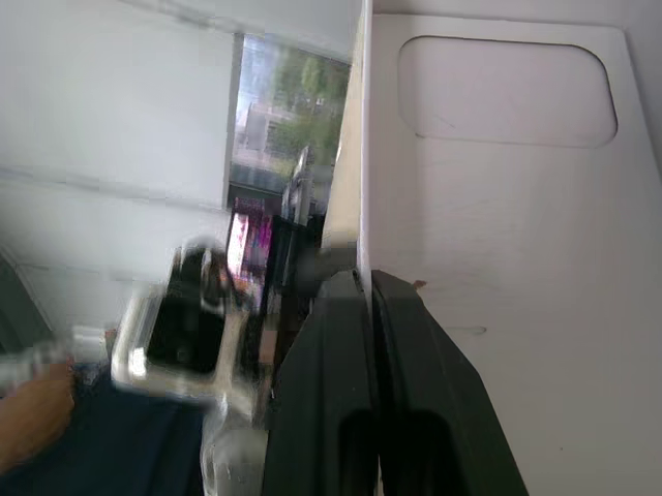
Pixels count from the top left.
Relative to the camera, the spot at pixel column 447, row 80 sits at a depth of 7 inches.
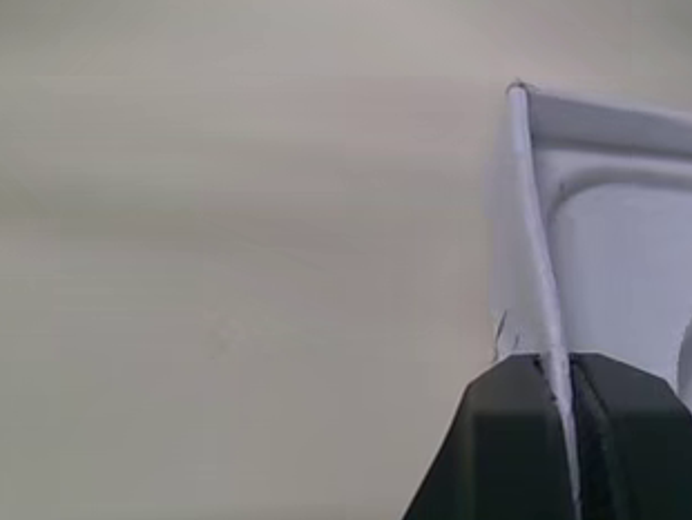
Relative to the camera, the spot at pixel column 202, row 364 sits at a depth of 5 inches.
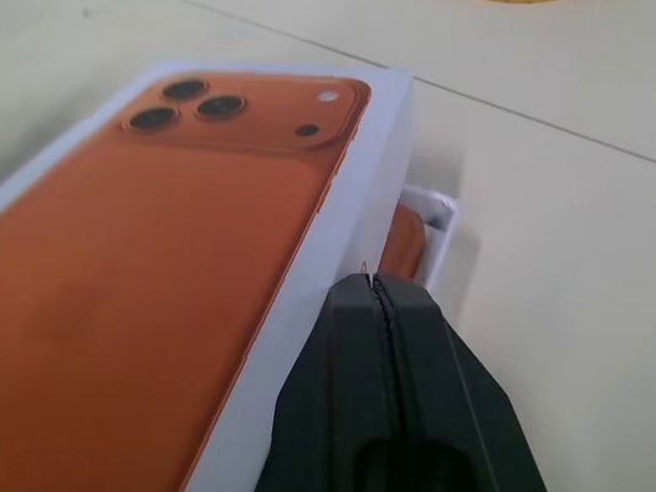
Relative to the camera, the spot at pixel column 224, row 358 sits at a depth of 3 inches.
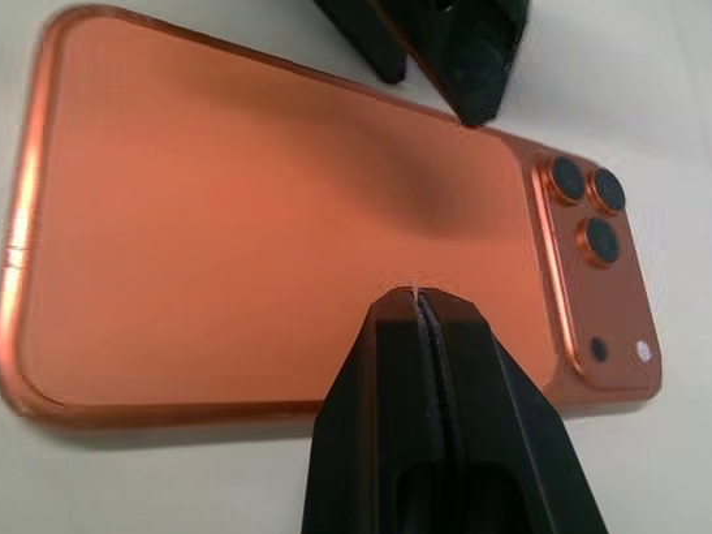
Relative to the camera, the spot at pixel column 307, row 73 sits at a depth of 5 inches.
